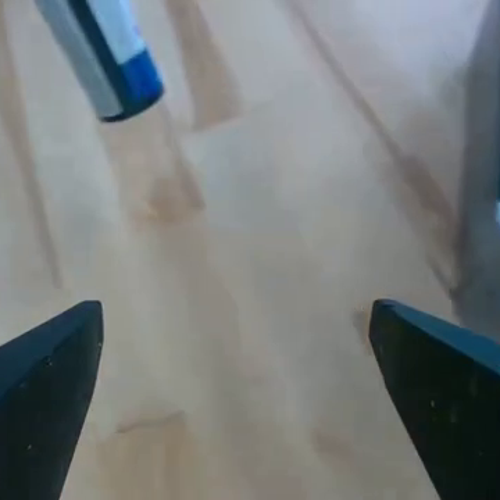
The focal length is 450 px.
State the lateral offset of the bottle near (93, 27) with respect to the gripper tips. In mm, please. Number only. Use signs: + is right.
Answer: -57
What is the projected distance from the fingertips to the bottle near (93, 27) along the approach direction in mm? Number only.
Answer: 111
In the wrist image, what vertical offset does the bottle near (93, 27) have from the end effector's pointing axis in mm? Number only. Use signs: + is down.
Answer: -77
